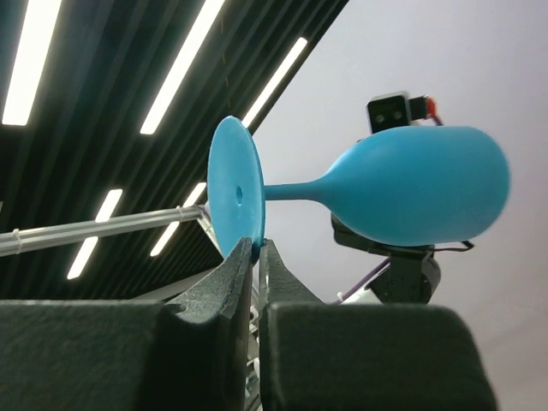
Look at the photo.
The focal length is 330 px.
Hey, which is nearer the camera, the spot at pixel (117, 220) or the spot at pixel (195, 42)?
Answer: spot at pixel (117, 220)
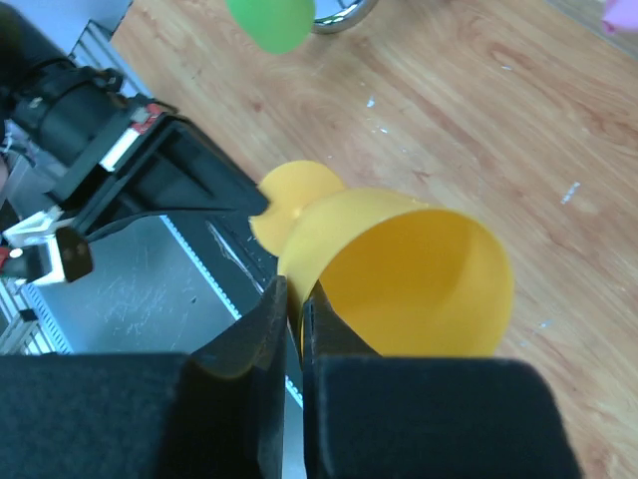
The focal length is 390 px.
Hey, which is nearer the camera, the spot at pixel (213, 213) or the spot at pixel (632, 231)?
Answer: spot at pixel (213, 213)
